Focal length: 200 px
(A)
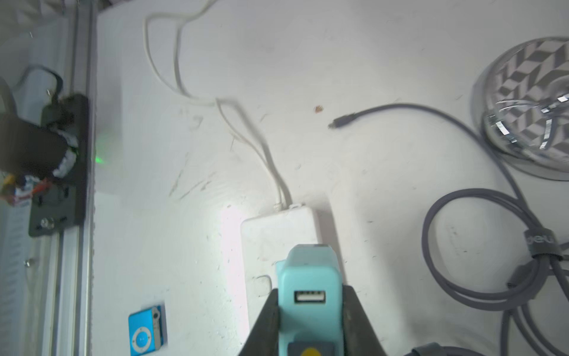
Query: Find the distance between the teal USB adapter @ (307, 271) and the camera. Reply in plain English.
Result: Looks like 0.079 m.
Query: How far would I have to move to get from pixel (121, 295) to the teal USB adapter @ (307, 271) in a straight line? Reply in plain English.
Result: Straight line: 0.272 m.
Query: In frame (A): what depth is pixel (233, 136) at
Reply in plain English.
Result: The camera is 0.268 m from pixel (233, 136).
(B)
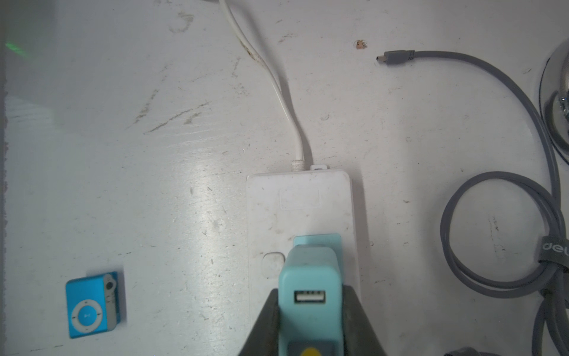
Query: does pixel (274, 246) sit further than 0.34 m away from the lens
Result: no
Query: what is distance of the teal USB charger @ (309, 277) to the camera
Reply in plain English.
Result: Roughly 0.077 m from the viewpoint.
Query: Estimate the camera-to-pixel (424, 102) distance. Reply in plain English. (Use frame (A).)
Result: 0.246 m, roughly.
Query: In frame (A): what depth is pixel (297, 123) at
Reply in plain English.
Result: The camera is 0.260 m from pixel (297, 123).
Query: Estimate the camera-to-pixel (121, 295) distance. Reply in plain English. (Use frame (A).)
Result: 0.231 m, roughly.
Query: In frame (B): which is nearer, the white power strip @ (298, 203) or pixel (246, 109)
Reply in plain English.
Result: The white power strip @ (298, 203).
